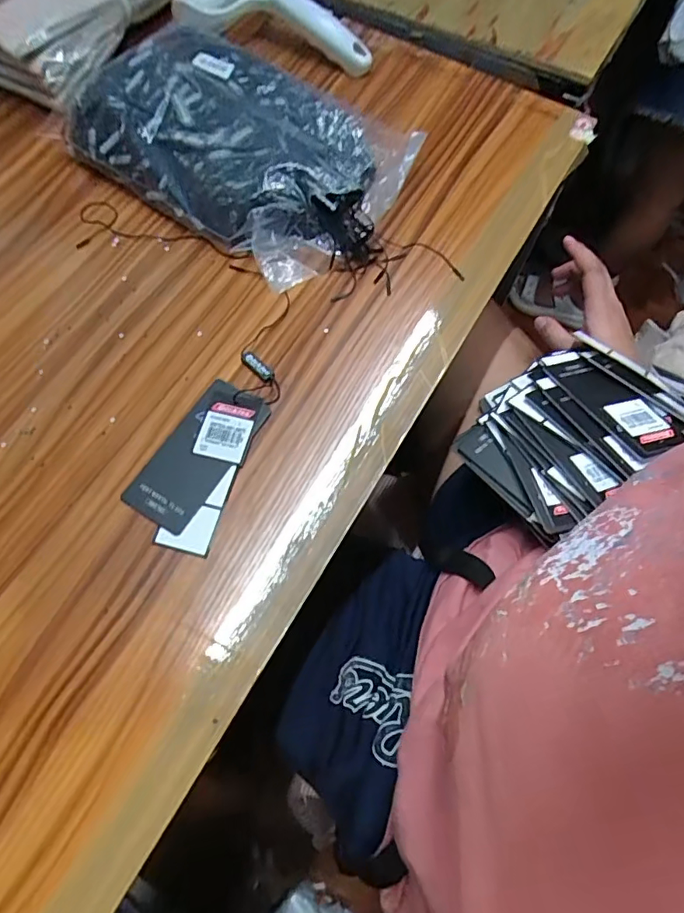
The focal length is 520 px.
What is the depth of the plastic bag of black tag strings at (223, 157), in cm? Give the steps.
Endpoints: (70, 107), (378, 253)
Actual span ≈ 28.3 cm
Span in the image = √((378 − 70)² + (253 − 107)²) = 341 px
Distance = focal length × actual span ÷ span in the image = 520 × 28.3 ÷ 341 = 43.2 cm
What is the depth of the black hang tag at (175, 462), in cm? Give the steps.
Endpoints: (252, 394), (149, 520)
Actual span ≈ 11.2 cm
Span in the image = √((252 − 149)² + (520 − 394)²) = 163 px
Distance = focal length × actual span ÷ span in the image = 520 × 11.2 ÷ 163 = 35.7 cm
